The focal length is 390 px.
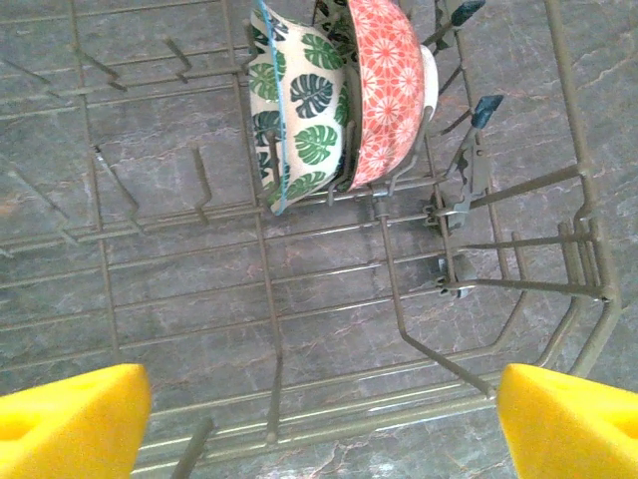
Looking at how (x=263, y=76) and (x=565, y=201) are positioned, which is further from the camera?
(x=565, y=201)

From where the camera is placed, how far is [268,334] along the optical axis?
30.2 centimetres

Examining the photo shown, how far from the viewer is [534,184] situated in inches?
7.49

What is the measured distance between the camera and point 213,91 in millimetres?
316

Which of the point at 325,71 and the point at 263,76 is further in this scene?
the point at 263,76

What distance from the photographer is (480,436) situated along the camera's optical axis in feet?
1.005

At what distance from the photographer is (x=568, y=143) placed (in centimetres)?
33.5

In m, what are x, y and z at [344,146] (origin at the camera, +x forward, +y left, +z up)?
(0.216, -0.012, 0.050)

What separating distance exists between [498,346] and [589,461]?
163 millimetres

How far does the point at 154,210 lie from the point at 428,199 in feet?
0.720

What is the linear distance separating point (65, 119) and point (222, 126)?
12.4 centimetres

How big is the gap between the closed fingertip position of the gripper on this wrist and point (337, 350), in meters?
0.218

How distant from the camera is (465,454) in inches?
11.97

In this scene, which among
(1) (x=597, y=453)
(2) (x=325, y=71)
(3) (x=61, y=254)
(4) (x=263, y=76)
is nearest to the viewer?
(1) (x=597, y=453)

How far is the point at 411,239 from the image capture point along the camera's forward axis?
1.039 feet

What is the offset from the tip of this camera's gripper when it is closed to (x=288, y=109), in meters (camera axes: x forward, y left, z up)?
(0.090, 0.017, 0.095)

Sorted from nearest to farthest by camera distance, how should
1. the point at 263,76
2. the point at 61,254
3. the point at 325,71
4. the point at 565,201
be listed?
1. the point at 325,71
2. the point at 263,76
3. the point at 61,254
4. the point at 565,201

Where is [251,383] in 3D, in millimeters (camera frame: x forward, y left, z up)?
(298, 55, -113)

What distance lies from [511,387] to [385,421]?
0.244 feet

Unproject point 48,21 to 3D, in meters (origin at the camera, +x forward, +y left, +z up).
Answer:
(0.311, 0.221, 0.173)

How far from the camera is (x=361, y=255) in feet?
1.025

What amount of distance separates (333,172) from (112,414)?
0.171 metres

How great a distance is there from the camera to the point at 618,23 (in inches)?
13.73

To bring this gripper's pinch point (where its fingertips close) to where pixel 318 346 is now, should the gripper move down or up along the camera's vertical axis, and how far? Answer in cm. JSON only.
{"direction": "down", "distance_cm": 5.1}

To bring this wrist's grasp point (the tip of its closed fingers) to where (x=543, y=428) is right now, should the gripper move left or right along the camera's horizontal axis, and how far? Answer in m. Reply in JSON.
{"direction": "right", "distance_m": 0.043}

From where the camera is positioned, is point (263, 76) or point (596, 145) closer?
point (263, 76)

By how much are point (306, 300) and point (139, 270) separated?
0.431ft
